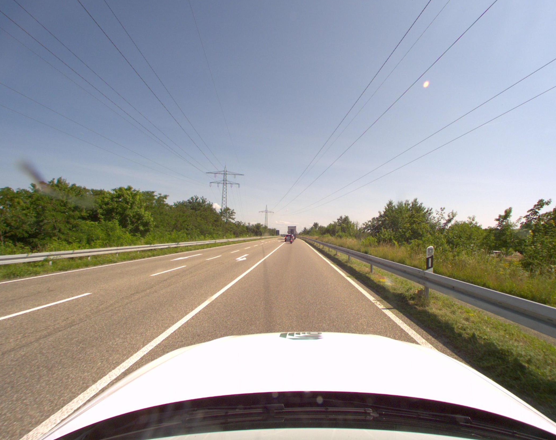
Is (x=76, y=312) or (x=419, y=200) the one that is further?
(x=419, y=200)

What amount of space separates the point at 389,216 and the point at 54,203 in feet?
129

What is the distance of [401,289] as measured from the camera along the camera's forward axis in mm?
6302

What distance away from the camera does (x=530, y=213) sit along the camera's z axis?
15.7 m

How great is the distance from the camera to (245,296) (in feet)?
20.9

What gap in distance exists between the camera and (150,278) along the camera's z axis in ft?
31.1

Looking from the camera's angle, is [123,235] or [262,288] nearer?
[262,288]

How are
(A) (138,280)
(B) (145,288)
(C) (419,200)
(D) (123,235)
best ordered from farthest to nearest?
(C) (419,200)
(D) (123,235)
(A) (138,280)
(B) (145,288)

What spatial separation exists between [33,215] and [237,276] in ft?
66.7

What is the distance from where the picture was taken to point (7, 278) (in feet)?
30.6

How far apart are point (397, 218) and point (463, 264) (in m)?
32.3

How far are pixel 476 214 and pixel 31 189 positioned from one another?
38.5 meters

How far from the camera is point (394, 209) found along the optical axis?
40.8 meters

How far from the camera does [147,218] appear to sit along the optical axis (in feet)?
87.4

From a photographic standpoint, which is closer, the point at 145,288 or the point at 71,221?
the point at 145,288

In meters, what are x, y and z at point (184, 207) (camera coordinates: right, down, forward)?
(-18.90, -2.30, 55.03)

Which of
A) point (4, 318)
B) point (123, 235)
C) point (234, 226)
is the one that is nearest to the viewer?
point (4, 318)

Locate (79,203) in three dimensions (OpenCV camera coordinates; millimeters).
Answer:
(-15881, -1244, 22230)

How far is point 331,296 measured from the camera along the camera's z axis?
6.13 metres

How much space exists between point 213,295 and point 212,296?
2.7 inches

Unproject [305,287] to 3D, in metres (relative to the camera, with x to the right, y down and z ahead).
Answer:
(0.80, 1.91, 7.24)

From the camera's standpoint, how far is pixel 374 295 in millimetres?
6078

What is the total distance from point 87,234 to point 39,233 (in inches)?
185
